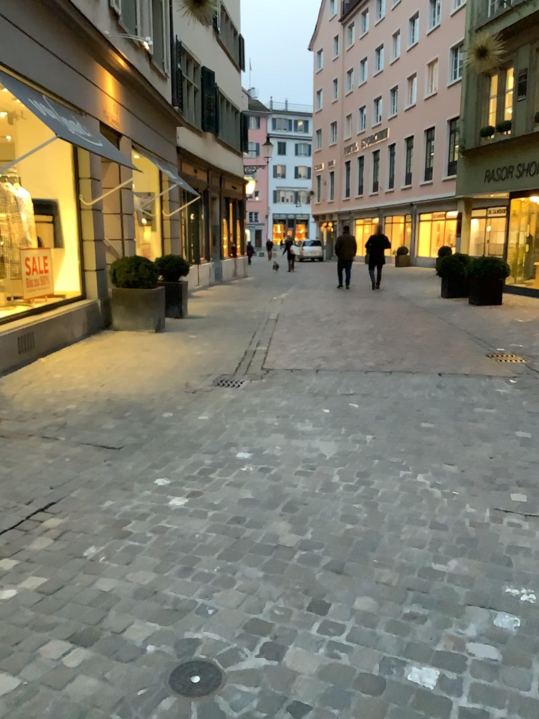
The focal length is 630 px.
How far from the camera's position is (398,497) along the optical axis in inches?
128

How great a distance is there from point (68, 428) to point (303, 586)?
248cm

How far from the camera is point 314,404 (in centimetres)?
493

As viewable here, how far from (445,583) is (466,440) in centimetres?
185

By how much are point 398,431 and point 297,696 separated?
266 cm

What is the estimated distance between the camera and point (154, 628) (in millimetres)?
2140

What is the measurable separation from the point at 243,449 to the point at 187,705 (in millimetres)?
2191

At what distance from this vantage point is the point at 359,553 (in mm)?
2666

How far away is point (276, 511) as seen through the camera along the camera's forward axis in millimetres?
3059

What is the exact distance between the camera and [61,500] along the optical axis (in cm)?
323

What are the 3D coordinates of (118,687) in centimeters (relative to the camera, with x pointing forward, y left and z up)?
(186, 44, -96)

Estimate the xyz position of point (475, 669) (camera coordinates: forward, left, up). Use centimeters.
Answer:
(197, -64, -96)

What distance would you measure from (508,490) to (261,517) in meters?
1.35

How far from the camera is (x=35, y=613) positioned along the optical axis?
2240 mm

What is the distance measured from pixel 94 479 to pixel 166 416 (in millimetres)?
1164

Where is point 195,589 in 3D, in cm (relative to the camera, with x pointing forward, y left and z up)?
(238, 28, -86)

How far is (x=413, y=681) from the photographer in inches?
75.2

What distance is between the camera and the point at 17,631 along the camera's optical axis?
213 cm
